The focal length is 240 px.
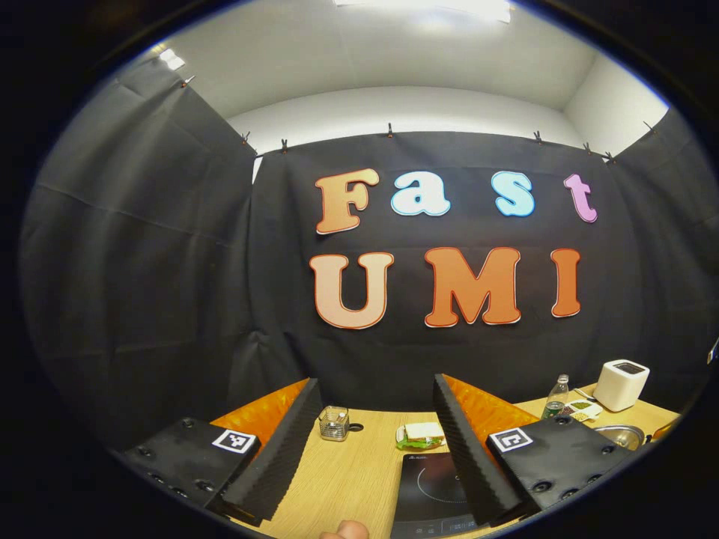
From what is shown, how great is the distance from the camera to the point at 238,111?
220.3 centimetres

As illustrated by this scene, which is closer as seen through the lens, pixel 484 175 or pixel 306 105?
pixel 484 175

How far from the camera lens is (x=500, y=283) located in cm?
76.1

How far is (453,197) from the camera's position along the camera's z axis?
854 millimetres

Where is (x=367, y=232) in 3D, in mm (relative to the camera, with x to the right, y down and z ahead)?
(30, -163, 914)

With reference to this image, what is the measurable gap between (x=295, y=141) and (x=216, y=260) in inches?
35.68

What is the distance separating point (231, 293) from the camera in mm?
799

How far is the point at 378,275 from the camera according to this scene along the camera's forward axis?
0.873m

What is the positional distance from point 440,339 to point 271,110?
10.015 ft

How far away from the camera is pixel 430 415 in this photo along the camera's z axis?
0.657 meters

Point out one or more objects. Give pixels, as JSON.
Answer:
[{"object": "cooktop", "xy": [428, 486]}]

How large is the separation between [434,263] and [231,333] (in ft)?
2.591

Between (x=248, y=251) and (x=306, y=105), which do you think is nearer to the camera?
(x=248, y=251)

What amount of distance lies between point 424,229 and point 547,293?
579 mm

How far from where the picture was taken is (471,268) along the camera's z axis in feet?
2.601

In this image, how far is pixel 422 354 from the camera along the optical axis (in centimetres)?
80.0

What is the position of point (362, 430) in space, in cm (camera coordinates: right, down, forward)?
(0.0, 57.1, 58.9)

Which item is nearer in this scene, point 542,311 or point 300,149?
point 542,311
